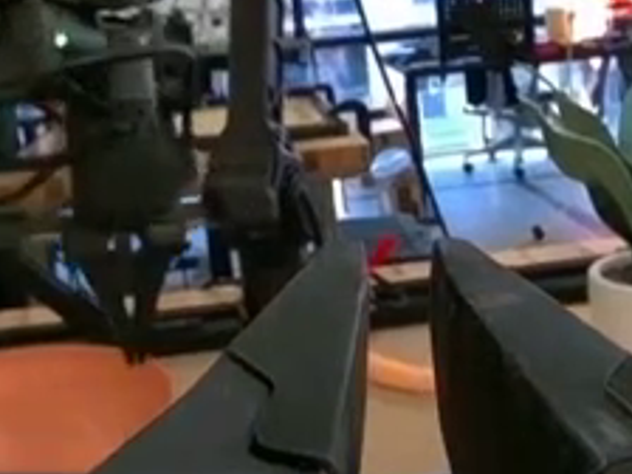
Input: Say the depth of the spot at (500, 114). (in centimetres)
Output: 458.0 centimetres
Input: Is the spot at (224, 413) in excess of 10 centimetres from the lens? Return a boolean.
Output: False
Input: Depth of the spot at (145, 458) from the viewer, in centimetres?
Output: 6.3 centimetres
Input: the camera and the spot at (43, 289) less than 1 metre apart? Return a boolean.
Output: True
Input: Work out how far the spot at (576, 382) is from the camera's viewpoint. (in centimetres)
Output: 7.3 centimetres
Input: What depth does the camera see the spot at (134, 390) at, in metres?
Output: 0.668 metres
